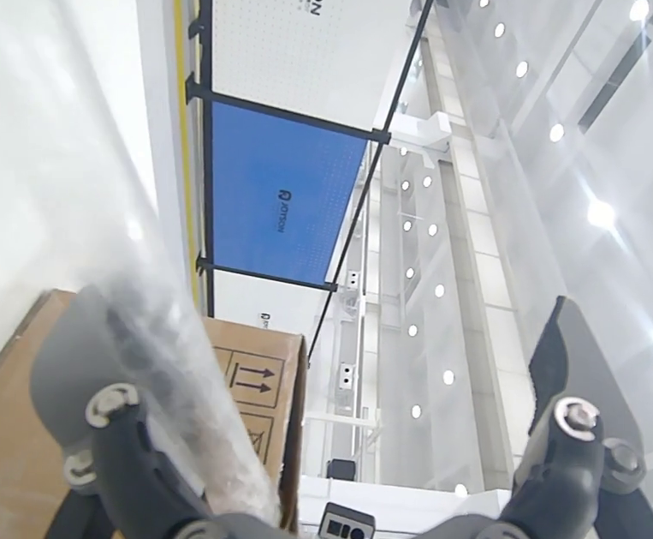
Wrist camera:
1. Pick the nearer of the point at [347, 0] and the point at [522, 321]. Reply in plain English.
The nearer one is the point at [347, 0].
2. The point at [331, 28] vs the point at [612, 68], which is nearer the lens? Reply in plain English.
The closer one is the point at [331, 28].
3. Distance between the point at [592, 267] and the point at [522, 321] please
Reply in plain English.
They're about 1.22 metres apart.
4. Quick one: the point at [168, 209] nearer the lens than the point at [592, 267]? True or false?
true
5. Can you tell how far the point at [294, 194] is from the camera? Reply in plain English.
I'd estimate 2.71 metres.
6. Find the real distance, not the image one, between the point at [168, 209] and the point at [347, 0]. Reply in plain English.
~1.42 metres
